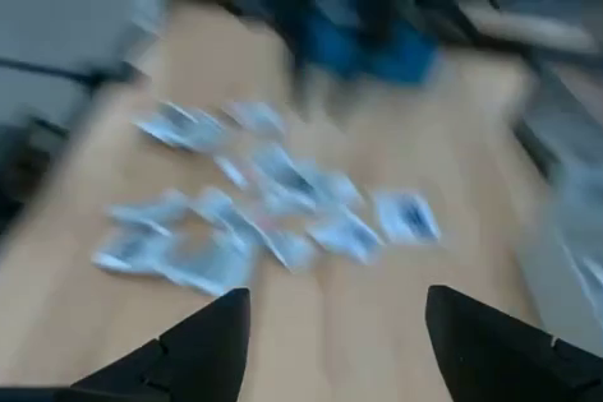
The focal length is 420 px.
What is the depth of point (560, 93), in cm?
42.4
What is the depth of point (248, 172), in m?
0.38
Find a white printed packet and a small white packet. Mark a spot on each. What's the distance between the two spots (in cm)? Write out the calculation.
White printed packet: pixel (155, 215), depth ≈ 32.2 cm
Small white packet: pixel (404, 211), depth ≈ 37.9 cm
Difference in the image plane ≈ 20.7 cm
Depth difference = 37.9 - 32.2 = 5.7 cm
Distance = √(difference in the image plane² + depth difference²) = √(20.7² + 5.7²) = 21.5 cm
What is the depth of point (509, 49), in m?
0.64
